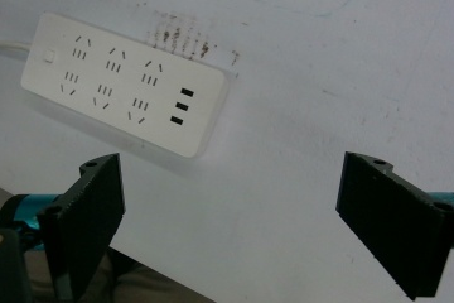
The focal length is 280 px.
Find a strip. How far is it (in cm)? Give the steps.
Position in the image: (124, 89)
Edge pixels: (106, 123), (138, 42)
Apparent size = √((138 − 106)² + (123 − 42)²) = 87 px
Physical size ≈ 8.6 cm
Depth = focal length × physical size ÷ apparent size = 280 × 8.6 ÷ 87 = 27.7 cm
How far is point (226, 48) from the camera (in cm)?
27.7
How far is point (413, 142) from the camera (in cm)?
24.0
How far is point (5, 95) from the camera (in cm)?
33.8
